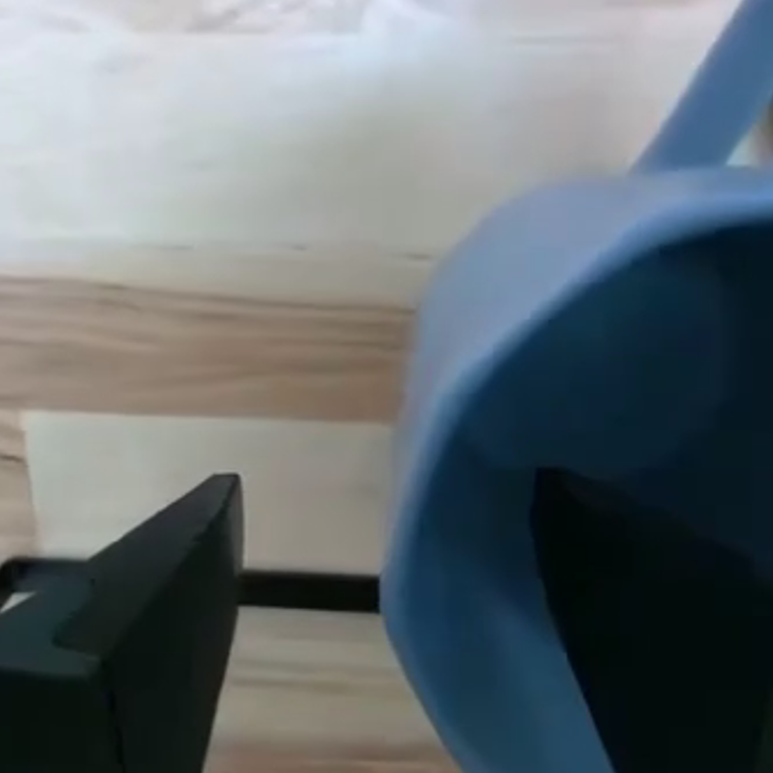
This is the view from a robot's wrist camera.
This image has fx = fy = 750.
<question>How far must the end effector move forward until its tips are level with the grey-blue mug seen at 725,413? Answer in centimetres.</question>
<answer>5.2 cm.</answer>
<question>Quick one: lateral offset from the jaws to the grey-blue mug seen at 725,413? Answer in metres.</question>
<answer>0.078 m to the right.</answer>
